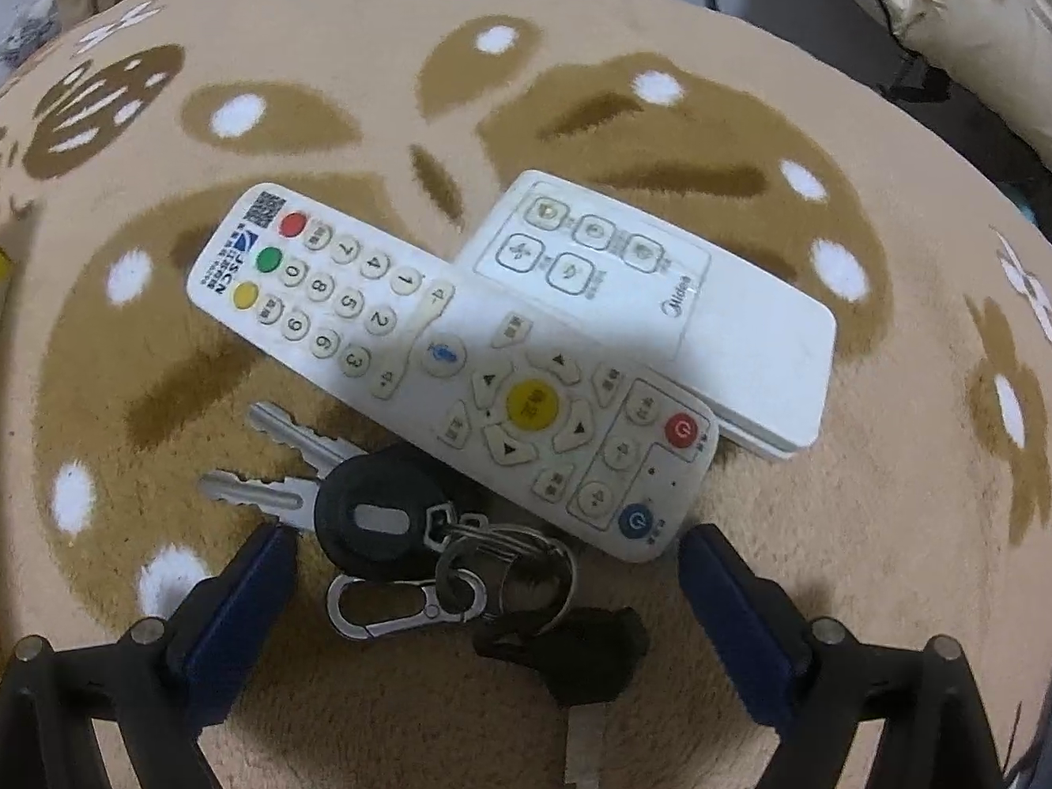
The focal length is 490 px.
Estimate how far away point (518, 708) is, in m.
0.10
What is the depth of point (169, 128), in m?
0.16
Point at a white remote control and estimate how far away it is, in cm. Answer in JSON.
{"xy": [544, 413], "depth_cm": 10.7}
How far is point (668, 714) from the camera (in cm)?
9.3
